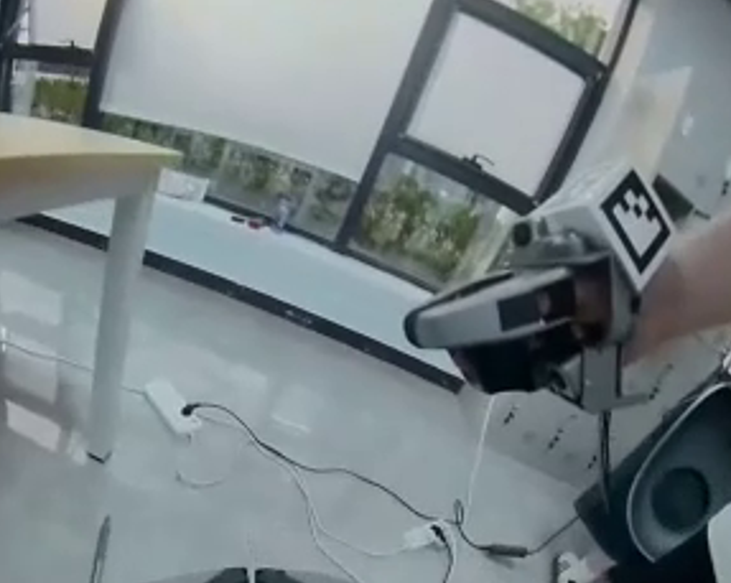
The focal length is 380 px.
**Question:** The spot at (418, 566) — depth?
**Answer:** 0.921 m.

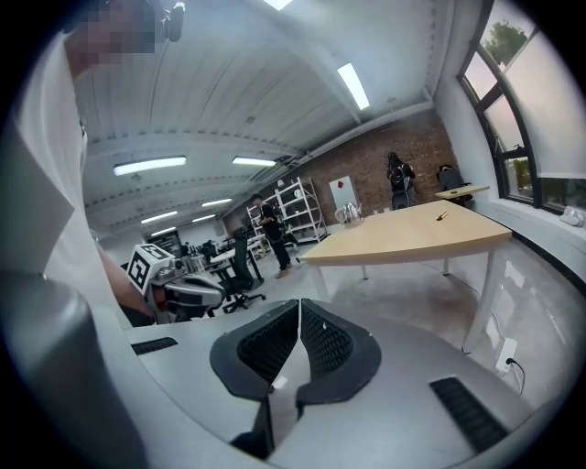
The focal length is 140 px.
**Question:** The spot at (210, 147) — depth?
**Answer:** 1.959 m.

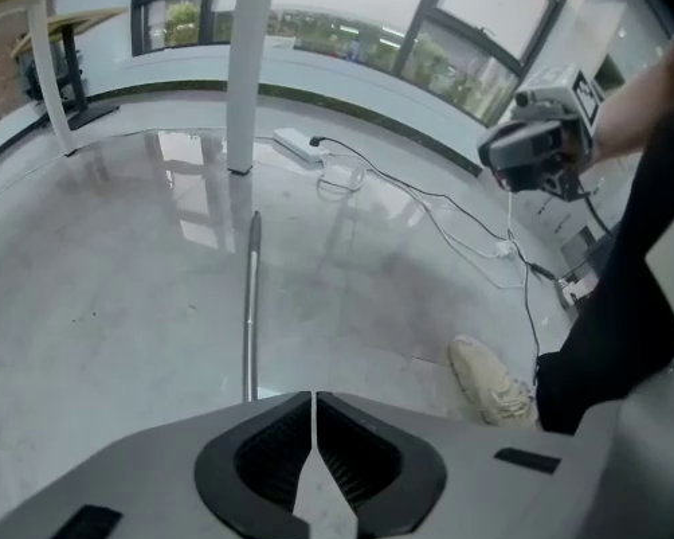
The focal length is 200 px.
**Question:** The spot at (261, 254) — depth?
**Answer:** 0.343 m.

